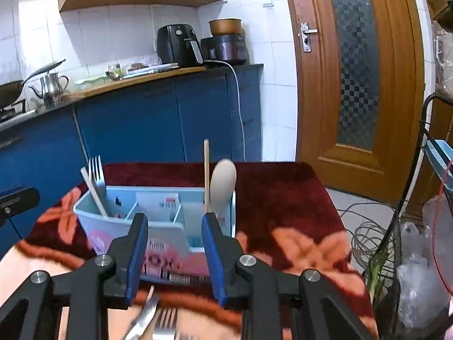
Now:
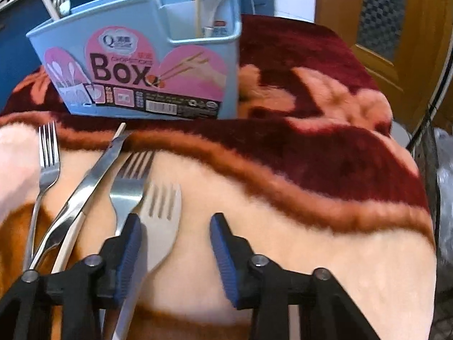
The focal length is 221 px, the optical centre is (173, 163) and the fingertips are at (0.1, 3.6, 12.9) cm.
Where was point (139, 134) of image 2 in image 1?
[165, 296]
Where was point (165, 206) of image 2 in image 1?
out of view
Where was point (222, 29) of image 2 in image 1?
[222, 223]
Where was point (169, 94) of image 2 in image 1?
[186, 274]
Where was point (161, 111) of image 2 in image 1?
[179, 281]
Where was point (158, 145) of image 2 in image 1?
[179, 304]
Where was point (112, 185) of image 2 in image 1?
[153, 332]
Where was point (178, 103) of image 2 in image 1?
[191, 278]
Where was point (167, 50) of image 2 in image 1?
[188, 254]
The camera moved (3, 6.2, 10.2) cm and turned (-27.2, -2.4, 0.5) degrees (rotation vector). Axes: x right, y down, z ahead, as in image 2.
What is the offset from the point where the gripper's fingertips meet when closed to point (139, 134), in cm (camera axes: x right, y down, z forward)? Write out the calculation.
In image 1: (165, 296)
Lens distortion: too large to triangulate
Depth by eye ~ 18.1 cm
Right of the camera = (x - centre x) * depth / focal length = (139 - 173) * 18.1 / 221 = -2.8 cm
Down from the camera = (y - centre y) * depth / focal length = (134 - 163) * 18.1 / 221 = -2.4 cm
From the fingertips = (right, down, depth) - fingertips = (-2.8, -2.4, 18.1) - (0.1, 3.6, 12.9) = (-2.9, -6.0, 5.2) cm
Would closing now pinch that exact spot? no
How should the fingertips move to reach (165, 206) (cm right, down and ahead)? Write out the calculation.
In image 1: out of view, so can't triangulate
Depth by eye ~ 13.6 cm
Right of the camera = (x - centre x) * depth / focal length = (165 - 173) * 13.6 / 221 = -0.5 cm
Down from the camera = (y - centre y) * depth / focal length = (206 - 163) * 13.6 / 221 = 2.6 cm
From the fingertips = (right, down, depth) - fingertips = (-0.5, 2.6, 13.6) - (0.1, 3.6, 12.9) = (-0.6, -1.0, 0.7) cm
Would closing now pinch that exact spot? maybe
